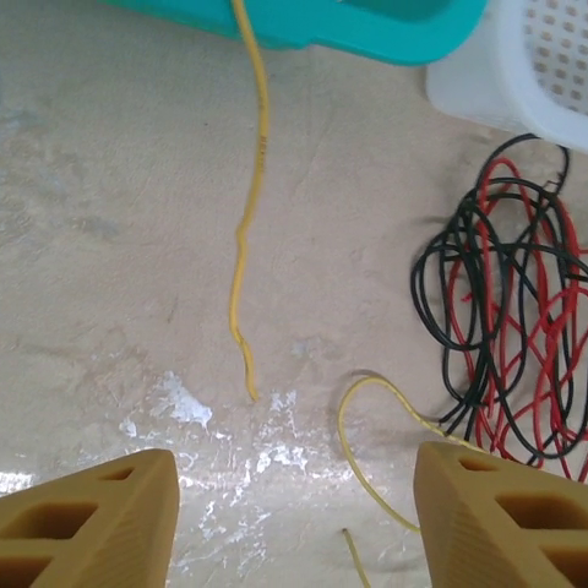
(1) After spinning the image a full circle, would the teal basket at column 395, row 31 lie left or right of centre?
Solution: right
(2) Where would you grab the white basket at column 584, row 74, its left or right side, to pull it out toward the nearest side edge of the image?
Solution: right
